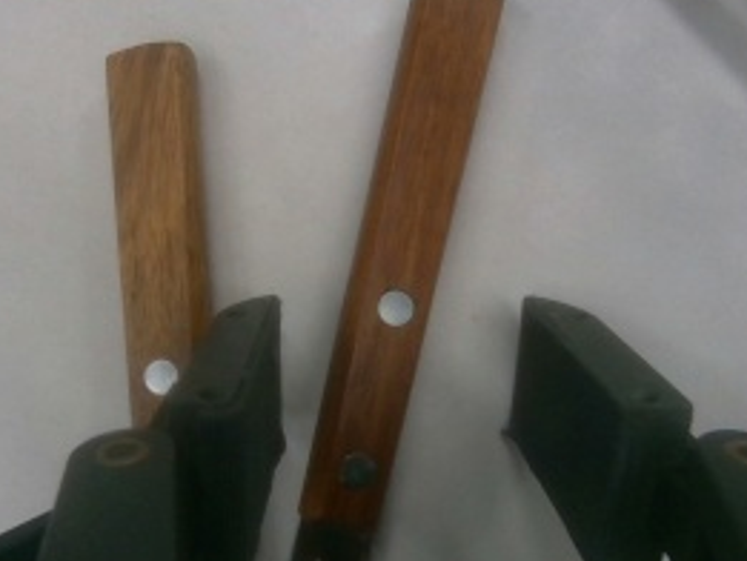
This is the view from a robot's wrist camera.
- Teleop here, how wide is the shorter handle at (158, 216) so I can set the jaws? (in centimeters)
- 1.5 centimeters.
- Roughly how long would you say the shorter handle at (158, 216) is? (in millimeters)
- 58 millimeters.
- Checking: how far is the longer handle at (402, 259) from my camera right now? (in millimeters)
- 104 millimeters.
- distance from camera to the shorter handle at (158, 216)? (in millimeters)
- 108 millimeters.
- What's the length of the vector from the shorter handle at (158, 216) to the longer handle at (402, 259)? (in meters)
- 0.043 meters.
